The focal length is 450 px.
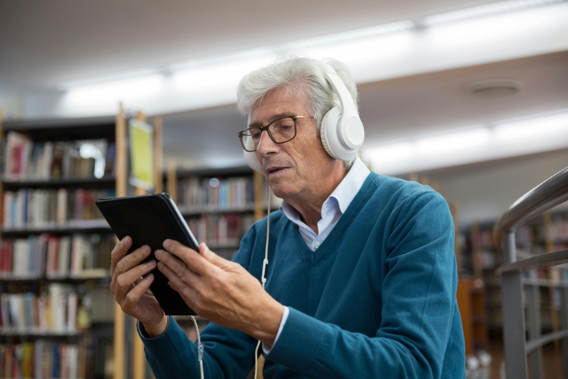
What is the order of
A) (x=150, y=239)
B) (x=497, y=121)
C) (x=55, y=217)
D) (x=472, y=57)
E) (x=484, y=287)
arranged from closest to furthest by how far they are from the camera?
(x=150, y=239)
(x=55, y=217)
(x=472, y=57)
(x=497, y=121)
(x=484, y=287)

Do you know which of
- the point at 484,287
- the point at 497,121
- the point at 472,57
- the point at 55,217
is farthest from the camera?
the point at 484,287

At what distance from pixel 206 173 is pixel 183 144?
8.20ft

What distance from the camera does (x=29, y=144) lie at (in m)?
3.76

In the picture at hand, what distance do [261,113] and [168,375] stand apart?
65 cm

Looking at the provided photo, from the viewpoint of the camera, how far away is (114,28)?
13.1ft

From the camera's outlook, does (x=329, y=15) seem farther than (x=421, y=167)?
No

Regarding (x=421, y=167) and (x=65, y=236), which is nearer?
(x=65, y=236)

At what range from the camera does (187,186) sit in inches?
187

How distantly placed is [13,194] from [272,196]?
2.28 metres

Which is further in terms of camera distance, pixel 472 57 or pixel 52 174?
pixel 472 57

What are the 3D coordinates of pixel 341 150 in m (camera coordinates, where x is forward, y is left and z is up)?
(1.11, -0.14, 0.10)

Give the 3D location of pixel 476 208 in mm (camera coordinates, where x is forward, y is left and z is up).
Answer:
(10055, -4254, -426)

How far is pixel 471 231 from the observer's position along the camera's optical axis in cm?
925

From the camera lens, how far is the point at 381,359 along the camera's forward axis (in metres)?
0.73

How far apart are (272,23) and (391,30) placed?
1.24 m

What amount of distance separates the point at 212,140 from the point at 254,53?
2.40m

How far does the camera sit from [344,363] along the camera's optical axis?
2.37ft

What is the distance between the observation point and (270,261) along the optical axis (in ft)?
4.08

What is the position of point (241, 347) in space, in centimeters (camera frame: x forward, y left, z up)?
(114, 11, -40)

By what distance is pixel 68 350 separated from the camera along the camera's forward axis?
3.37 metres

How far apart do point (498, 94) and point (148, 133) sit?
13.3 ft

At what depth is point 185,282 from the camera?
2.56ft
